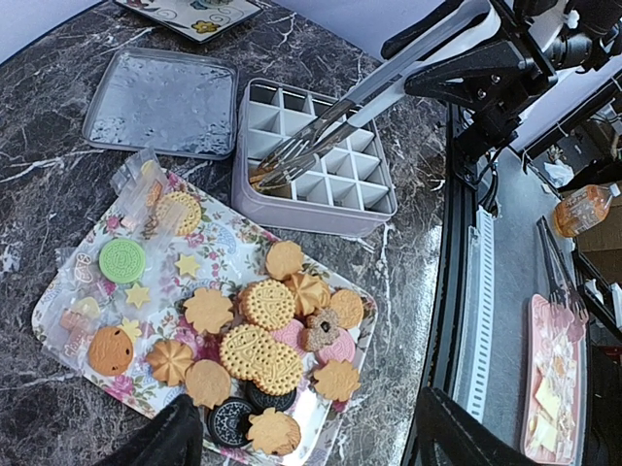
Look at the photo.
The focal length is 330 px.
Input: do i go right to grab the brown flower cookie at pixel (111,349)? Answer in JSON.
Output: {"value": false}
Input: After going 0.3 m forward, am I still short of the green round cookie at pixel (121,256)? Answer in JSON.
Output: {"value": false}
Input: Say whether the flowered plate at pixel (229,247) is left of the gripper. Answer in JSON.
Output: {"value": true}
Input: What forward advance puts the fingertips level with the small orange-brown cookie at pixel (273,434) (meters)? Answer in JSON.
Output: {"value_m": 0.096}
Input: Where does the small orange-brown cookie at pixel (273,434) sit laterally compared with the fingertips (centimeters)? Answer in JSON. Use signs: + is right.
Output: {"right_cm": -2.8}
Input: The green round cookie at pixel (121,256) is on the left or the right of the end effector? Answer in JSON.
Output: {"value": "left"}
